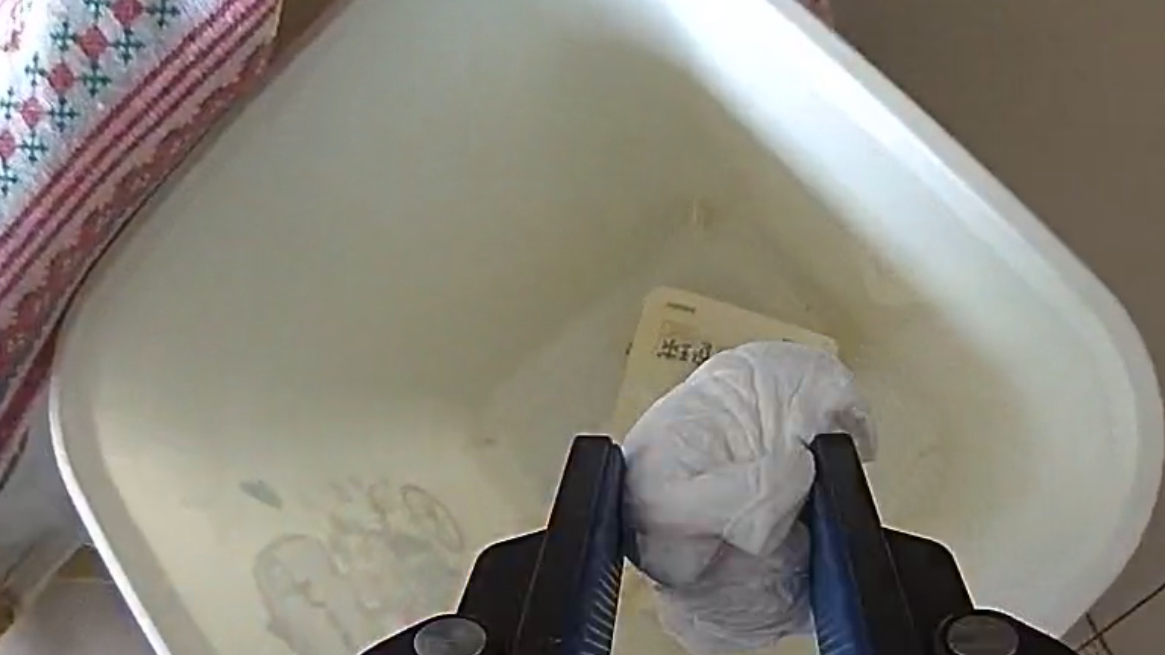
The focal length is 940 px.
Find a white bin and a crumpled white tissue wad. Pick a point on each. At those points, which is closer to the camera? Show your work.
White bin: at (833, 132), depth ≈ 22.0 cm
Crumpled white tissue wad: at (734, 511), depth ≈ 11.1 cm
Compare the depths: 11.1 < 22.0
Answer: crumpled white tissue wad
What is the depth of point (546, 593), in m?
0.09
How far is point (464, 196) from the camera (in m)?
0.32
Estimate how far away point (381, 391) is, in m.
0.36
